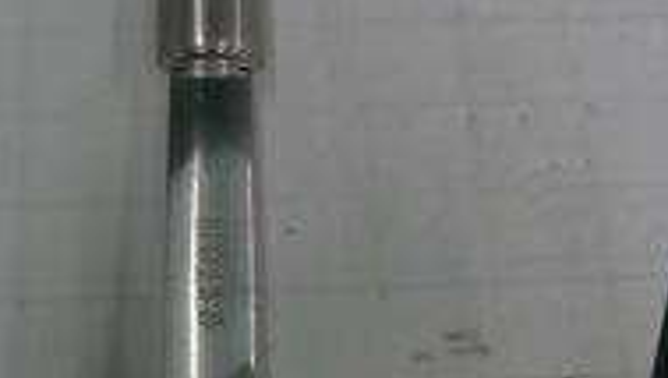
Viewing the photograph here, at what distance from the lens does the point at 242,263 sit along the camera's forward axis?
0.15 metres

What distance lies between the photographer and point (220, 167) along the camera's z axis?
155 millimetres

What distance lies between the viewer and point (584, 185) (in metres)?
0.17

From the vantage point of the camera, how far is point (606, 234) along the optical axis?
16.8cm

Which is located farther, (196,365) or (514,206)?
(514,206)

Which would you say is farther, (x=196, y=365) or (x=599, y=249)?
(x=599, y=249)

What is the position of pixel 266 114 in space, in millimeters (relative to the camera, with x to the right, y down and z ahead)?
(-15, -16, 163)

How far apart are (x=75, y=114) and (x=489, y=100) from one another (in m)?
0.09

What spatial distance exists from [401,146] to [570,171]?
0.117ft

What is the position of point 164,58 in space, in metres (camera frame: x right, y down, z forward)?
(-0.036, -0.027, 0.158)

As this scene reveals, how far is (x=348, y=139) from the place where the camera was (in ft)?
0.54

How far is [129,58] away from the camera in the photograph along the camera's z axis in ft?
0.53

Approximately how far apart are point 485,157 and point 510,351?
0.132ft

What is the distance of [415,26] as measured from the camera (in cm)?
17.5

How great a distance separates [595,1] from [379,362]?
95 mm

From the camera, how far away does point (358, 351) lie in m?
0.15

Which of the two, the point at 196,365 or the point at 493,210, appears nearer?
the point at 196,365

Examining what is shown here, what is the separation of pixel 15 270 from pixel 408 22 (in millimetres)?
99

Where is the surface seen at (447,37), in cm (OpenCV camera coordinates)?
(2.4, -3.3, 17.5)

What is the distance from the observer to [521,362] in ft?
0.51

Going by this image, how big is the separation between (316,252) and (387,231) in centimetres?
1.5
